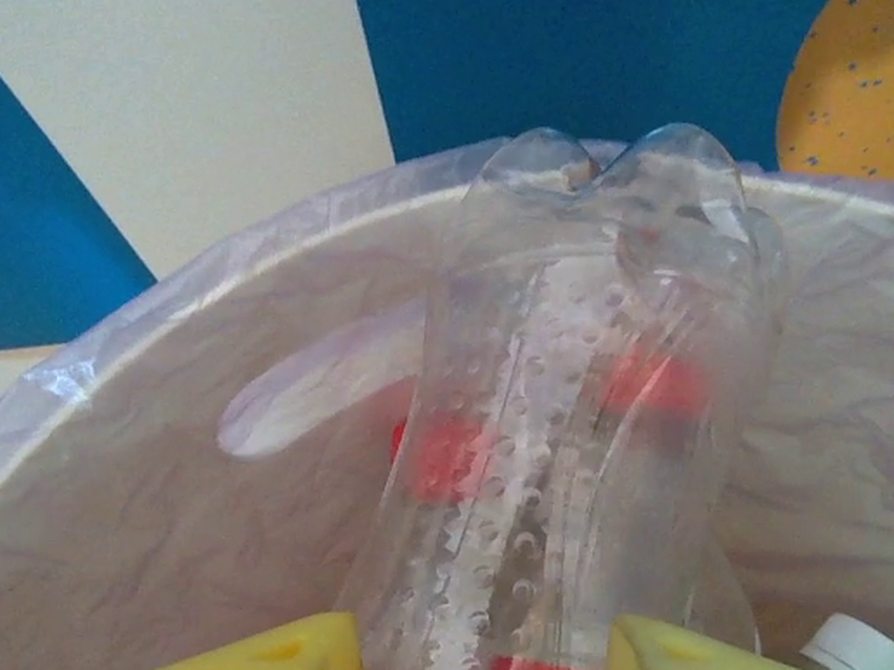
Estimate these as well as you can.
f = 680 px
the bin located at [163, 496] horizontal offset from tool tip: left 2.9 in
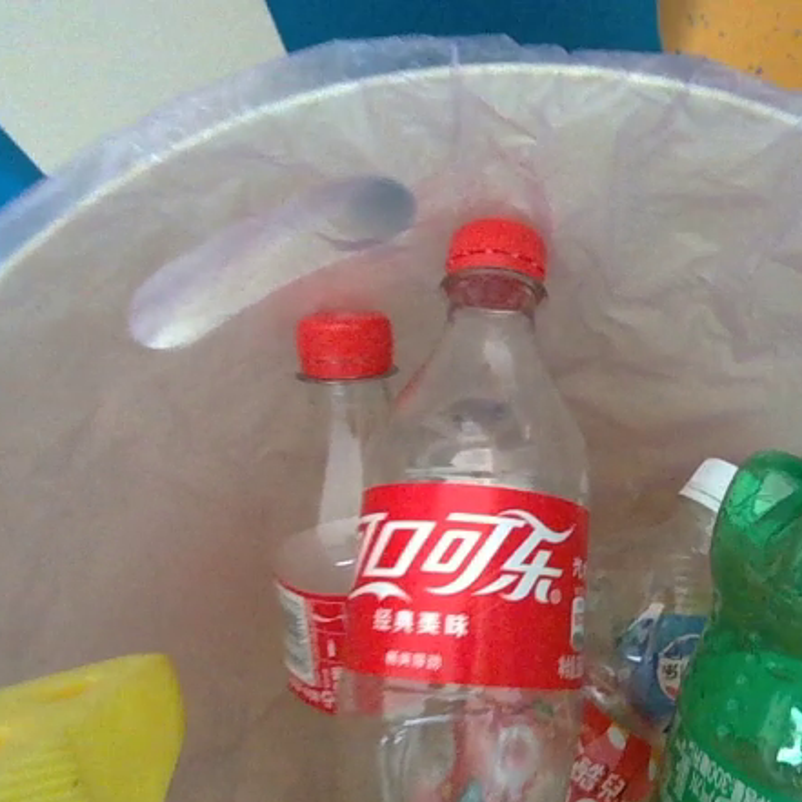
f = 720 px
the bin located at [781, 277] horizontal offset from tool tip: right 2.8 in
